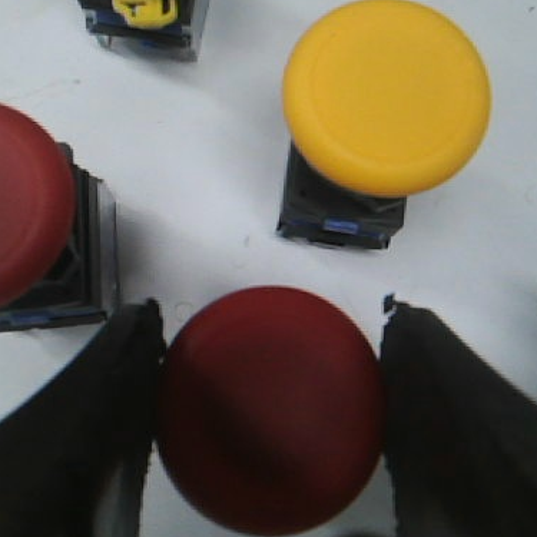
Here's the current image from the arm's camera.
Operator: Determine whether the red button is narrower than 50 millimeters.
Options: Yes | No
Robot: Yes
